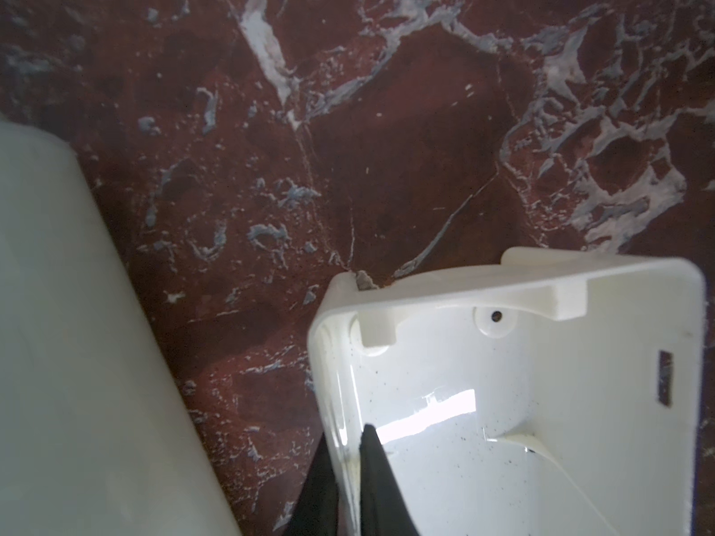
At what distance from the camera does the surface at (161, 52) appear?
About 11.6 cm.
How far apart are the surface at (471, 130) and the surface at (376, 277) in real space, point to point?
Close to 7.0 cm.
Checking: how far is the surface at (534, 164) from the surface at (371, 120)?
Looks like 7.2 cm.
